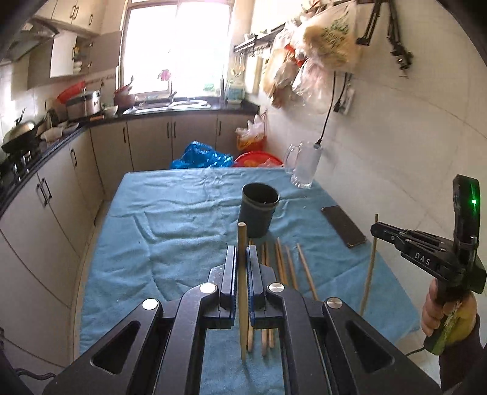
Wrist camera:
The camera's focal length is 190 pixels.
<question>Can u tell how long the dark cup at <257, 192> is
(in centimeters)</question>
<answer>~12.4 centimeters.</answer>
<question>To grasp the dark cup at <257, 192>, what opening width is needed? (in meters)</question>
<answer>~0.070 meters.</answer>
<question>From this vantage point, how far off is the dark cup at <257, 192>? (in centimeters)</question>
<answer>~42.2 centimeters.</answer>
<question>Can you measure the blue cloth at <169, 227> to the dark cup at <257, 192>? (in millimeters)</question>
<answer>~218 millimeters.</answer>
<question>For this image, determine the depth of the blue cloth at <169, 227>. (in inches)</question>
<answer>~16.1 inches.</answer>
